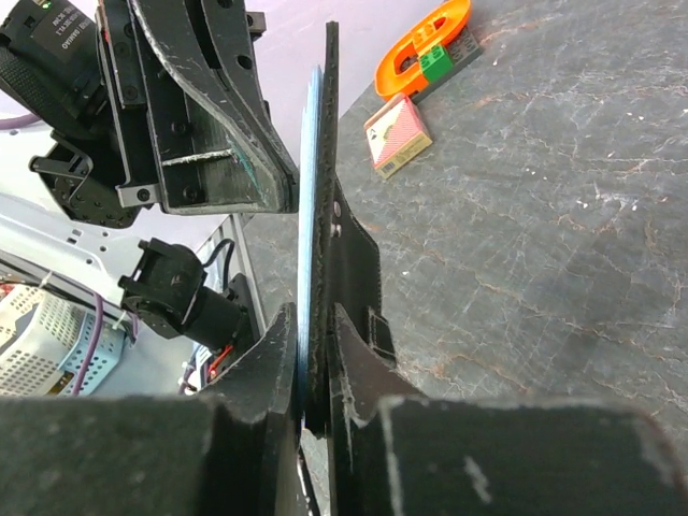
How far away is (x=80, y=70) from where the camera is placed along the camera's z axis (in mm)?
251

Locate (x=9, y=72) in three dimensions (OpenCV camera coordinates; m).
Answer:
(-0.180, -0.100, 0.238)

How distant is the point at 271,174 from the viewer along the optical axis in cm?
16.0

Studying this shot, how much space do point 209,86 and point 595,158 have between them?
284 millimetres

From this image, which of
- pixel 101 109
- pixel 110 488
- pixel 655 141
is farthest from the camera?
pixel 655 141

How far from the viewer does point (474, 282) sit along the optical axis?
358 mm

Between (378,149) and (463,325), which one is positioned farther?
(378,149)

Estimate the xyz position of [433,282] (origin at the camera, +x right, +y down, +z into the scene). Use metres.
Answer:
(0.073, 0.020, 0.388)

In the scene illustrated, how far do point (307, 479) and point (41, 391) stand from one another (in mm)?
868

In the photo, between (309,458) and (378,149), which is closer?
(309,458)

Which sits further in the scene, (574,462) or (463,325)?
(463,325)

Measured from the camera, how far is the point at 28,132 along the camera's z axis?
0.332m

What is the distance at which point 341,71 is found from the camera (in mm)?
744

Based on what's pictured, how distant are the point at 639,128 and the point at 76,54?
363mm

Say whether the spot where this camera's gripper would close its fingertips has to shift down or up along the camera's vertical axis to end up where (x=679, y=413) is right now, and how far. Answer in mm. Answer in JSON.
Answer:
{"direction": "down", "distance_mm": 57}

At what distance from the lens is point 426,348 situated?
0.355m

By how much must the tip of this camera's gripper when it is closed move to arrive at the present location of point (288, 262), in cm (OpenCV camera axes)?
(-5.9, -1.1, 42.8)

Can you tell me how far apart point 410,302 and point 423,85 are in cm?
29.3

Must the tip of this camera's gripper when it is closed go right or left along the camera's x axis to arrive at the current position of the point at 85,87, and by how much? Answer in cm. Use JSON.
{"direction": "left", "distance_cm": 13.7}

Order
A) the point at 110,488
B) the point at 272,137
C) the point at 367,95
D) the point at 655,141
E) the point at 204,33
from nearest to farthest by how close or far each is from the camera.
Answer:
the point at 110,488 < the point at 272,137 < the point at 204,33 < the point at 655,141 < the point at 367,95

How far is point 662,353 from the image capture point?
0.247 meters

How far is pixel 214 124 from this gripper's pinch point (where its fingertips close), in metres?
0.093

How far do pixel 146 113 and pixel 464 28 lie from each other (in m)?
0.487

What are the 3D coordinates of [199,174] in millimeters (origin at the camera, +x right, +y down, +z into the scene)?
(-66, -38, 209)

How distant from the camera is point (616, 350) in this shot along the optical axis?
0.861 feet

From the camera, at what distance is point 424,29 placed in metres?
0.596

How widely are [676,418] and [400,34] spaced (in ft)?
2.223
